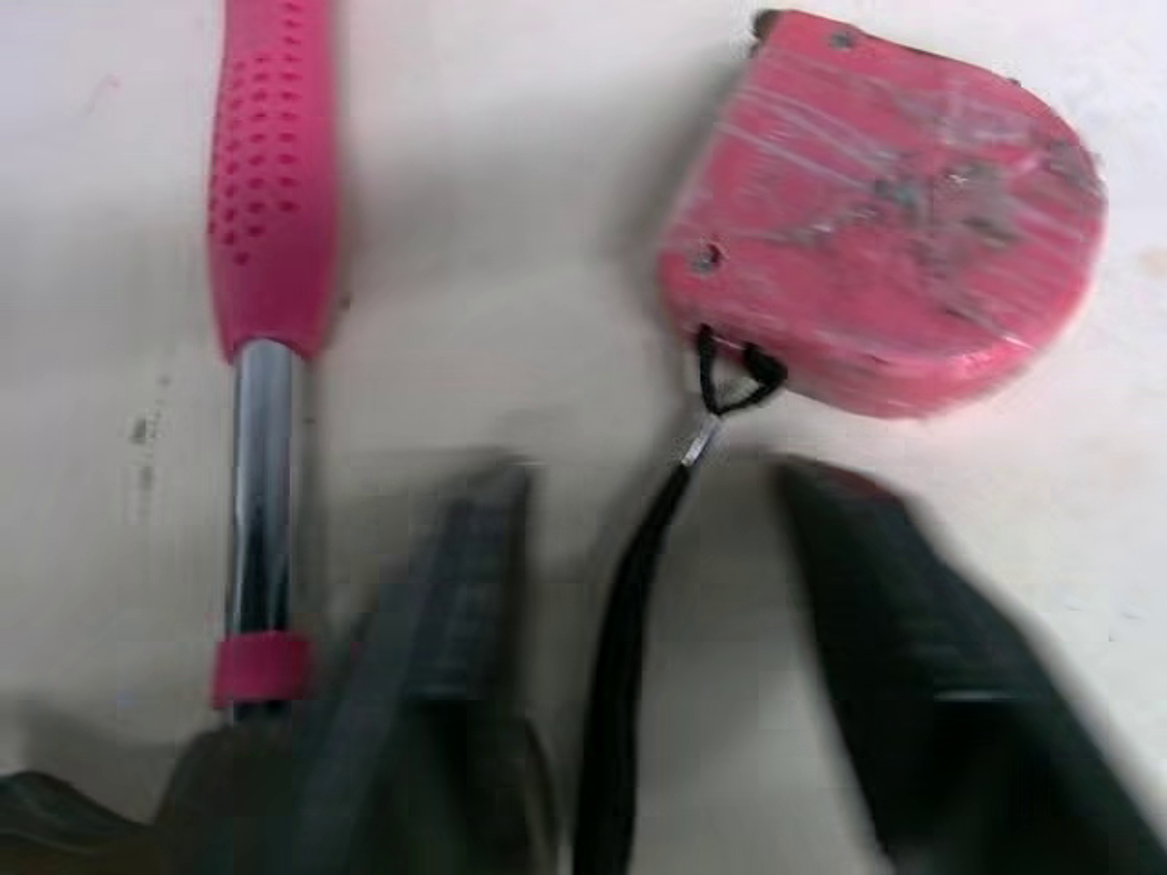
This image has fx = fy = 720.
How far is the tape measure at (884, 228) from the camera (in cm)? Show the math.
Physical size ≈ 5.7 cm
Opposite edges: (697, 159), (1080, 302)
Apparent size = √((1080 − 697)² + (302 − 159)²) = 409 px
Depth = focal length × physical size ÷ apparent size = 720 × 5.7 ÷ 409 = 10.0 cm
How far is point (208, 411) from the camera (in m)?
0.12
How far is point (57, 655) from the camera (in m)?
0.11
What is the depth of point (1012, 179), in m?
0.10
